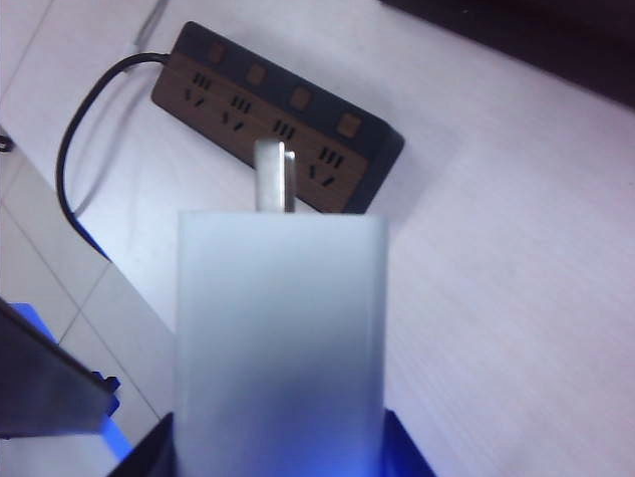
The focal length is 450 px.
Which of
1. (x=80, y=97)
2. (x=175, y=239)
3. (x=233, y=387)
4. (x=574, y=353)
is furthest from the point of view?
(x=80, y=97)

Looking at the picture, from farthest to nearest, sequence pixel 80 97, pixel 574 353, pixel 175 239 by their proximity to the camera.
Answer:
1. pixel 80 97
2. pixel 175 239
3. pixel 574 353

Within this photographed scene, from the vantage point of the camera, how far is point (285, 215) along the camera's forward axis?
9.1cm

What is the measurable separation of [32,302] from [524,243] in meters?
1.841

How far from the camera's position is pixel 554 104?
27.1cm

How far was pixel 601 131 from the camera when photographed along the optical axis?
10.21 inches

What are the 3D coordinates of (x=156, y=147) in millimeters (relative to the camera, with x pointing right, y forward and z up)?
(-142, 406, 81)

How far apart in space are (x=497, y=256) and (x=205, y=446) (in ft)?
0.764

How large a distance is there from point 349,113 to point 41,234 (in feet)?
5.679

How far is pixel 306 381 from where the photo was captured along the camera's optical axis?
3.59 inches

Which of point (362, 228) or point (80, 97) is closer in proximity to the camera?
point (362, 228)

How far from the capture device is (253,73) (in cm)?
32.2

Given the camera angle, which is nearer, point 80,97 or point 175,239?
point 175,239

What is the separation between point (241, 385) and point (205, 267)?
0.080 ft

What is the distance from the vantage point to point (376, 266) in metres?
0.093

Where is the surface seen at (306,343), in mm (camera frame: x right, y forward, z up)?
(-2, 91, -21)

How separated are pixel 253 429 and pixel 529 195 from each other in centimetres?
23.9

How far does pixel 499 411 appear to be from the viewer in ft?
0.893

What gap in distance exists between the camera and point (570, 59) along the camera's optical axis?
0.832 feet

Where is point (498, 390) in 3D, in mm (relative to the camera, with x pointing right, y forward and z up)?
(108, 273, -91)

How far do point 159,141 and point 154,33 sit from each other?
101mm

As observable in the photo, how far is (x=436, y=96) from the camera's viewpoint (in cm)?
30.2

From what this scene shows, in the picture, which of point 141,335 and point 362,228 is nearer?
point 362,228
